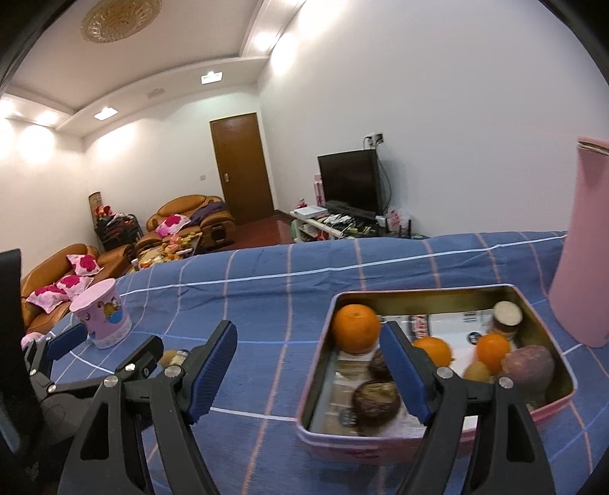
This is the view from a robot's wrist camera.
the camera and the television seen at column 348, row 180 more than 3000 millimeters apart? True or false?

False

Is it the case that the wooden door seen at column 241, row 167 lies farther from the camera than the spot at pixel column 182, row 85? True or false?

True

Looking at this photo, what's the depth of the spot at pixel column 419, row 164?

Depth: 117.6 centimeters.

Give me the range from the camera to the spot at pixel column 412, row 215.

Roughly 137.4 centimeters from the viewpoint.

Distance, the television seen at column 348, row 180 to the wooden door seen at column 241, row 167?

It's about 300.0 centimeters.

